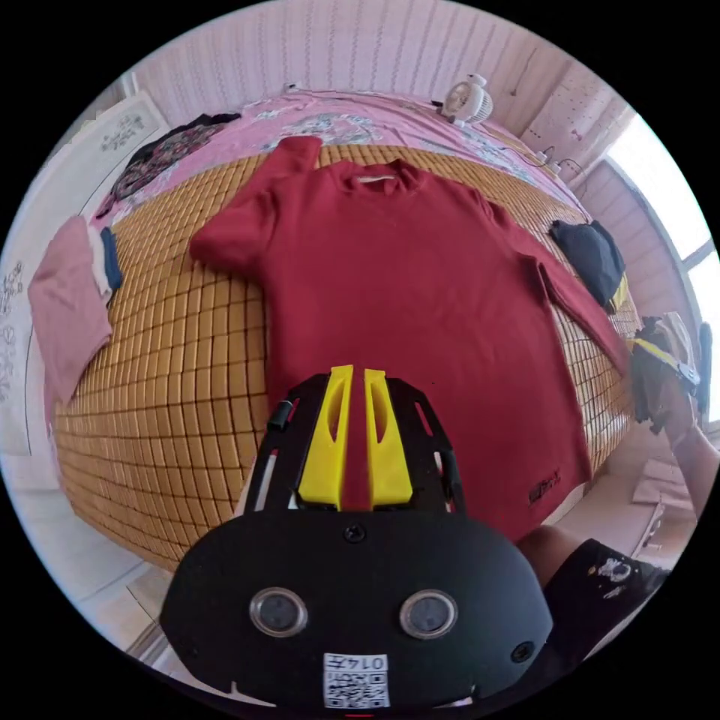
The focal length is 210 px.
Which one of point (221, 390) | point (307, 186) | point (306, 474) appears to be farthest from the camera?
point (307, 186)

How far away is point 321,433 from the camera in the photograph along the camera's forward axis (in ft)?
0.26

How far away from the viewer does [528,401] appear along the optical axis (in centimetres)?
24.1

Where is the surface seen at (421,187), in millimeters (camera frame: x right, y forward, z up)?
(112, 299, 336)

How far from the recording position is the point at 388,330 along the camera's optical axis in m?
0.24

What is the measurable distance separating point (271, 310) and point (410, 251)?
0.20 m

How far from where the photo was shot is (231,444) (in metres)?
0.20

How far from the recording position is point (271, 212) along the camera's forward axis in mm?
230

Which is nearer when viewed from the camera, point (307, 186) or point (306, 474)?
point (306, 474)

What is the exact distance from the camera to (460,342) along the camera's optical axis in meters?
0.25

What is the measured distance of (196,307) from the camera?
0.23 m

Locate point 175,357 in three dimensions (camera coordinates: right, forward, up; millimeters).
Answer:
(-248, 214, 14)

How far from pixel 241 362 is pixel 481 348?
0.30 metres

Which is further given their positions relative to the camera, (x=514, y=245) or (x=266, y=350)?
(x=514, y=245)

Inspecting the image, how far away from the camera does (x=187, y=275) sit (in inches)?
9.26

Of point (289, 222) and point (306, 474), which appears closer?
point (306, 474)

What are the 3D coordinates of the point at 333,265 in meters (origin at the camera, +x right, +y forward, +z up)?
(-0.037, 0.250, 0.132)

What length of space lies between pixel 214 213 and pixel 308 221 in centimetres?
20.2

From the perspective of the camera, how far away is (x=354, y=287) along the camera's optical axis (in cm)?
24.8

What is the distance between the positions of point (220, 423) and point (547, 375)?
456 mm

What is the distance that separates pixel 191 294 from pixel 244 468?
0.25 m

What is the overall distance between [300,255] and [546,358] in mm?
394

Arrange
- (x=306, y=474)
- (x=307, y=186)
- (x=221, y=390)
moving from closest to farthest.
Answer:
1. (x=306, y=474)
2. (x=221, y=390)
3. (x=307, y=186)
